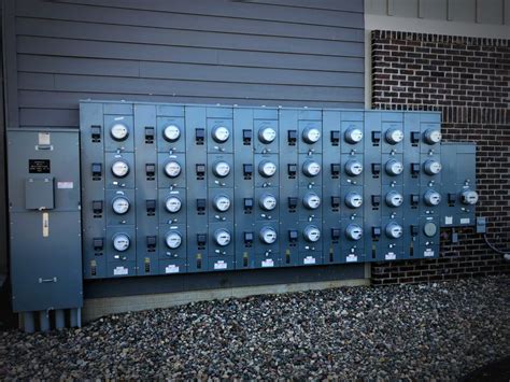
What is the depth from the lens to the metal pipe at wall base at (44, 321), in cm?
498.4
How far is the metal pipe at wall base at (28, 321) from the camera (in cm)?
494.9
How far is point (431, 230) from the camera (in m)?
6.191
